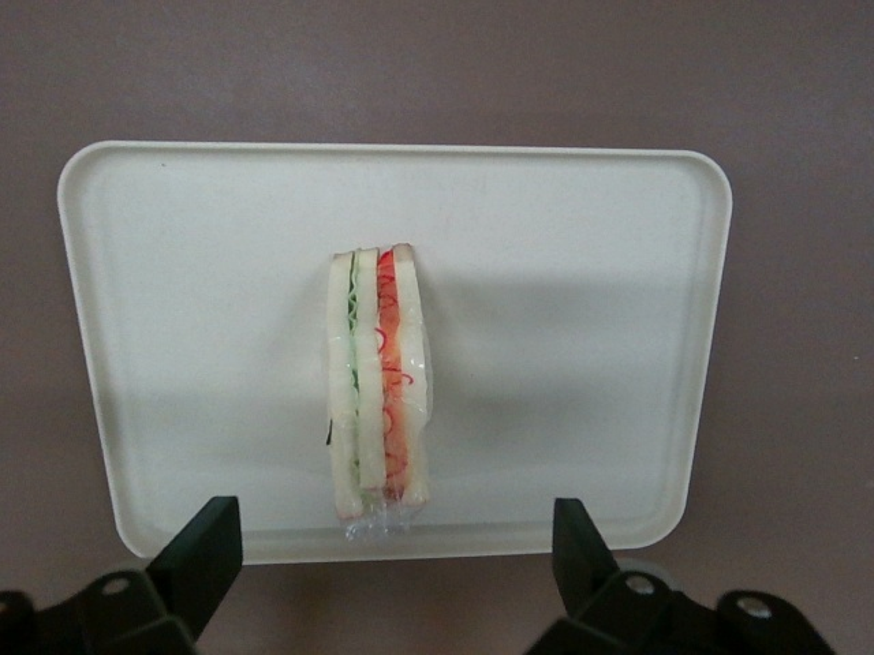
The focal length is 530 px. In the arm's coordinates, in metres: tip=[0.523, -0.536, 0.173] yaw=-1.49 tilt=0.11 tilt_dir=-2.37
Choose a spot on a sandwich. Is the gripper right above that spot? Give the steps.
Sandwich: pixel (381, 389)
Where the gripper would land: (400, 391)
Gap right in the picture ≈ -0.009 m
Gap up in the picture ≈ 0.000 m
Picture right, in the arm's axes = (cos(yaw), sin(yaw)) = (cos(-1.49), sin(-1.49)) = (0.081, -0.997)
Picture up, in the arm's axes = (-sin(yaw), cos(yaw)) = (0.997, 0.081)
Move = gap right × picture right + gap up × picture up = -0.009 × (0.081, -0.997) + 0.000 × (0.997, 0.081) = (-0.001, 0.009) m
Target = tip + move = (0.523, -0.536) + (-0.001, 0.009) = (0.522, -0.527) m
Length of the move = √((-0.001)² + 0.009²) = 0.009 m
Lined up (within 0.02 m)? 0.009 < 0.02, so yes
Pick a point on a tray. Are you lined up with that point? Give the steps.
Tray: pixel (574, 341)
Where the gripper would land: (400, 391)
Gap right in the picture ≈ 0.110 m
Gap up in the picture ≈ 0.003 m
Picture right, in the arm's axes = (cos(yaw), sin(yaw)) = (cos(-1.49), sin(-1.49)) = (0.081, -0.997)
Picture up, in the arm's axes = (-sin(yaw), cos(yaw)) = (0.997, 0.081)
Move = gap right × picture right + gap up × picture up = 0.110 × (0.081, -0.997) + 0.003 × (0.997, 0.081) = (0.012, -0.109) m
Target = tip + move = (0.523, -0.536) + (0.012, -0.109) = (0.535, -0.645) m
Length of the move = √(0.012² + (-0.109)²) = 0.110 m
Lined up (within 0.02 m)? 0.110 ≥ 0.02, so no
